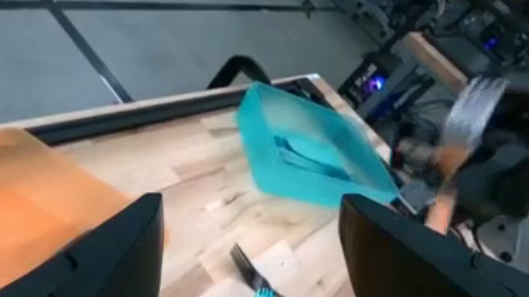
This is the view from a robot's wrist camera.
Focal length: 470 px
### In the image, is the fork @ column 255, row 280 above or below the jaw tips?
Below

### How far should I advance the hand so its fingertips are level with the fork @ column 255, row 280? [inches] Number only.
13.5

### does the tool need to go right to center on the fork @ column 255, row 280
Yes

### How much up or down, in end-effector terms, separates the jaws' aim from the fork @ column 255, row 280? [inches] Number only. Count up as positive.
-11.1

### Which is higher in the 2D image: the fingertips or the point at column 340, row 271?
The fingertips

